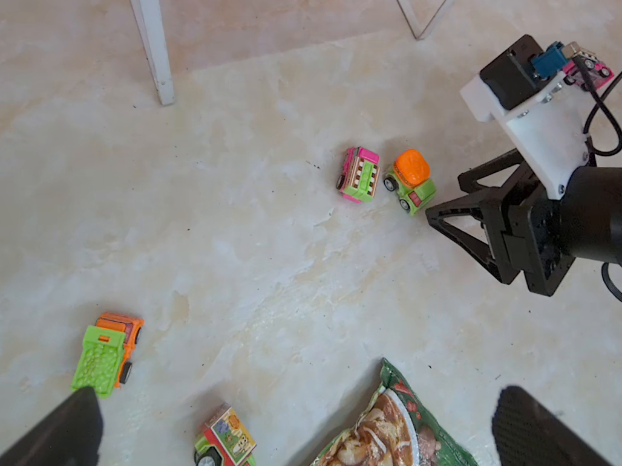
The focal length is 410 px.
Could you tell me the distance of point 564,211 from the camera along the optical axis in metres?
0.26

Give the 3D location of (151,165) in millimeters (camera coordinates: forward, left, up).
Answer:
(335, 135, 55)

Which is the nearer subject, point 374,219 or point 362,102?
point 374,219

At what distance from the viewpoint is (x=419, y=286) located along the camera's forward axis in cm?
37.1

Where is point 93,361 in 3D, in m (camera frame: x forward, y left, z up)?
(0.273, 0.141, -0.075)

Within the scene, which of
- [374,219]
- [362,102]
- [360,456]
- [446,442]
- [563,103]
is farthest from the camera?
[362,102]

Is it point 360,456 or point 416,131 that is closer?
point 360,456

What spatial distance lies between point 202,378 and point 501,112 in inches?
10.62

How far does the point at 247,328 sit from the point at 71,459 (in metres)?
0.24

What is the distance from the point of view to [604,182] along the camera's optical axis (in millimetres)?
250

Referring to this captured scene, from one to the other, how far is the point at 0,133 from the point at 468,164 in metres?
0.42

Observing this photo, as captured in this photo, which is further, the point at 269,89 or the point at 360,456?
the point at 269,89

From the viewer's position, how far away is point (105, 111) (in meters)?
0.34

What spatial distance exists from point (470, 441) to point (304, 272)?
0.18 meters

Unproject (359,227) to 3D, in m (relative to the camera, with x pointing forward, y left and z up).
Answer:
(0.369, -0.042, 0.007)

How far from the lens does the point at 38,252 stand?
0.992 ft

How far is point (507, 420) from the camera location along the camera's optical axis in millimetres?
98

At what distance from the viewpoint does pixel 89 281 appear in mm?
308

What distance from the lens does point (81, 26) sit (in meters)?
0.34

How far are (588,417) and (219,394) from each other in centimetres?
31.6

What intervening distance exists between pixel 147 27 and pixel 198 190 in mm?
128

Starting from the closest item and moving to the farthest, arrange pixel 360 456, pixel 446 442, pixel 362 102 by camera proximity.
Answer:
pixel 360 456 → pixel 446 442 → pixel 362 102

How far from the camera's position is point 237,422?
0.951 ft
